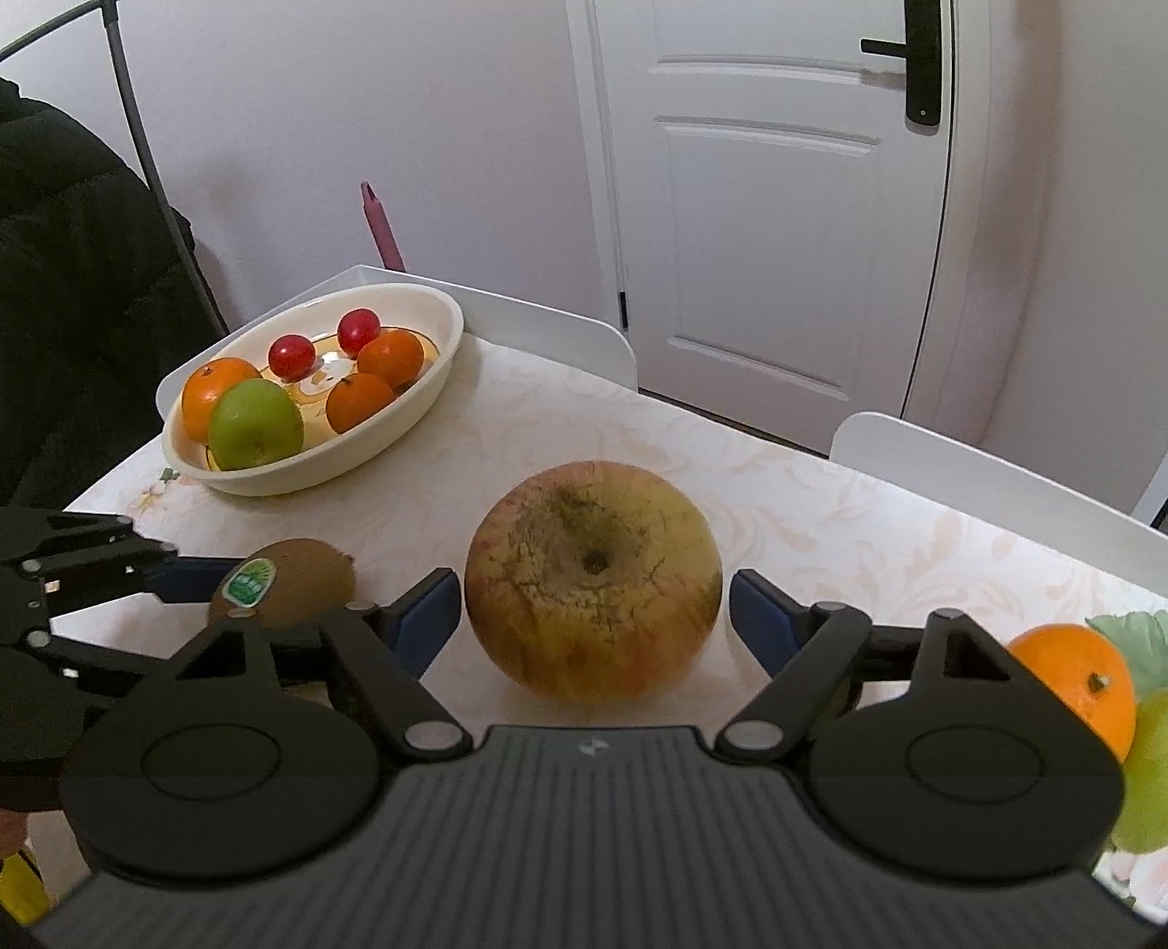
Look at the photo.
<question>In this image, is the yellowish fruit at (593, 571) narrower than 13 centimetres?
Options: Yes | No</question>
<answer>Yes</answer>
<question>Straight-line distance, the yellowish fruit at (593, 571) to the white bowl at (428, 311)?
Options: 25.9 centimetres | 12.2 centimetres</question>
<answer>25.9 centimetres</answer>
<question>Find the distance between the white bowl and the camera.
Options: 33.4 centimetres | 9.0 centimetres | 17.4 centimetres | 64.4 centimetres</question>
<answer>33.4 centimetres</answer>
